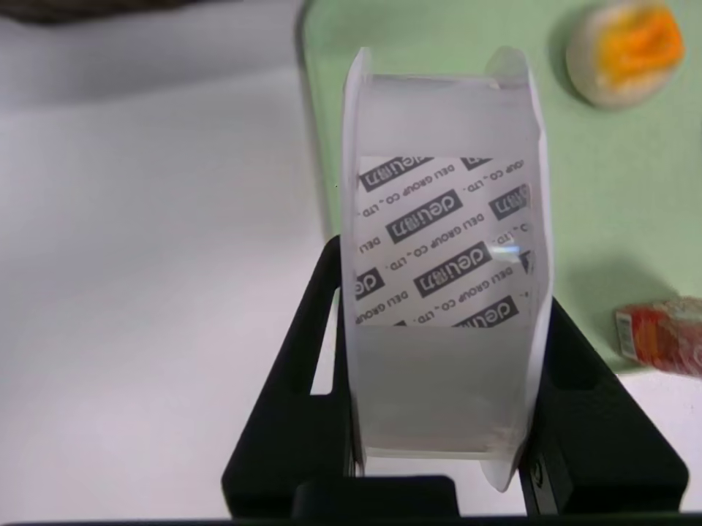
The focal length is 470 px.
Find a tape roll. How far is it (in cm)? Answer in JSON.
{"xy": [446, 241], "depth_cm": 8.1}
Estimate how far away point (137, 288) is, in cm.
30.2
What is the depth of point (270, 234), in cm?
30.2
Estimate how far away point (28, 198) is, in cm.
29.9
